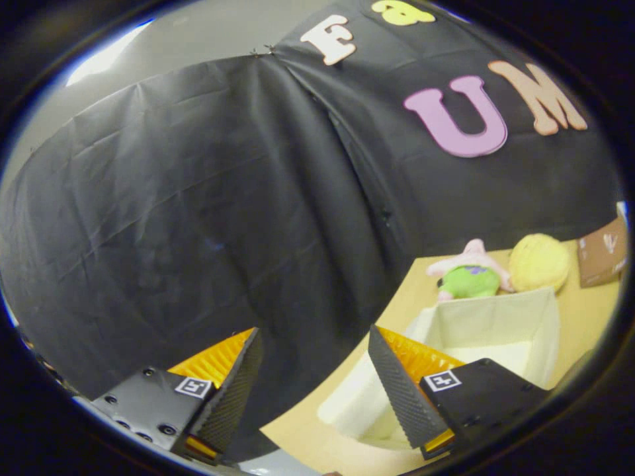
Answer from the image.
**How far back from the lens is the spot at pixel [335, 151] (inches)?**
29.1 inches

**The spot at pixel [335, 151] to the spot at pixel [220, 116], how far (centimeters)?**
44.6 centimeters

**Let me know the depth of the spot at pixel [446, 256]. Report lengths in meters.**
0.606 meters

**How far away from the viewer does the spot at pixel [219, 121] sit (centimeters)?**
58.1 centimeters

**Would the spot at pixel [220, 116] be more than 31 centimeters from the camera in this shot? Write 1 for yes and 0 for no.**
1

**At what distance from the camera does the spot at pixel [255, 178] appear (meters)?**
0.632 meters

